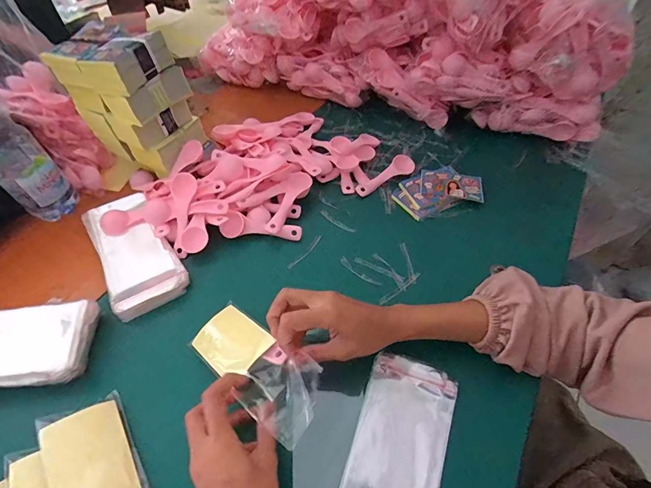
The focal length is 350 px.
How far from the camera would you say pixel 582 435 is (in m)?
0.45

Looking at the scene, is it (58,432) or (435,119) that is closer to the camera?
(58,432)

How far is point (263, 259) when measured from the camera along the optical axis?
18.70 inches

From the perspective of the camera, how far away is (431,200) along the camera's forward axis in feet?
1.66

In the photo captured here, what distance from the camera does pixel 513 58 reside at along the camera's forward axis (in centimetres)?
49.6

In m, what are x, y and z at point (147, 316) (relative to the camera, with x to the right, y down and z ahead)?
(-0.219, 0.090, 0.426)

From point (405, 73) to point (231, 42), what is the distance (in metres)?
0.36

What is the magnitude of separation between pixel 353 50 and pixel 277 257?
1.371 ft

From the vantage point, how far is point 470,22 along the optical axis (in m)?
0.47

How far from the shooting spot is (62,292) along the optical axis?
461 millimetres

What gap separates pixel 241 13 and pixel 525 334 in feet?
2.20

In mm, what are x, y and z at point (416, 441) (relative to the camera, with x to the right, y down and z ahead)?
(85, 185, 325)

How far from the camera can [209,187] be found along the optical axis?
488mm

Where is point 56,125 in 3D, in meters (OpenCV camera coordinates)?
(-0.402, -0.177, 0.518)

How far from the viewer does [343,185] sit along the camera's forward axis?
21.52 inches

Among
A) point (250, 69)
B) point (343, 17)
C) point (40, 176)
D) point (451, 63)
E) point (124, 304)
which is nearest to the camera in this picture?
point (124, 304)

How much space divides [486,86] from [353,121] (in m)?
0.23

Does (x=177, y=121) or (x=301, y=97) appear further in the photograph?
(x=301, y=97)

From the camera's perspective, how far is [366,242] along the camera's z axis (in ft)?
1.57

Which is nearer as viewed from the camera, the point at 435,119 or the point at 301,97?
the point at 435,119

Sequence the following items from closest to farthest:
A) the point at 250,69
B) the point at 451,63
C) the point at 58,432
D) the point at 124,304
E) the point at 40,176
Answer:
1. the point at 58,432
2. the point at 124,304
3. the point at 40,176
4. the point at 451,63
5. the point at 250,69

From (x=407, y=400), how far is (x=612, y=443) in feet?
1.07

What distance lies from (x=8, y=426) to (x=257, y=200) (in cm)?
36.1
